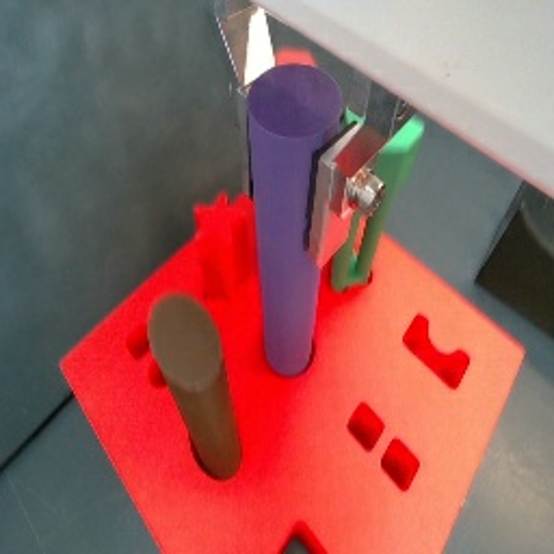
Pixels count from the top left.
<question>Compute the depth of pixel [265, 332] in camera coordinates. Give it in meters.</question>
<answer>about 0.207 m</answer>
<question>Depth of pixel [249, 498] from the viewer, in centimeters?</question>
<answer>about 19.3 cm</answer>
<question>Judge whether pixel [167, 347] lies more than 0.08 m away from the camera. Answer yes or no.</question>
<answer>yes</answer>
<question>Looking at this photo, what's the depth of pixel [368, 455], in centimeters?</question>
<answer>about 20.4 cm</answer>
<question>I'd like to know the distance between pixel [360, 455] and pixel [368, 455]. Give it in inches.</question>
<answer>about 0.2 in</answer>
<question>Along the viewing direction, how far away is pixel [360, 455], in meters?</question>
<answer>about 0.204 m</answer>
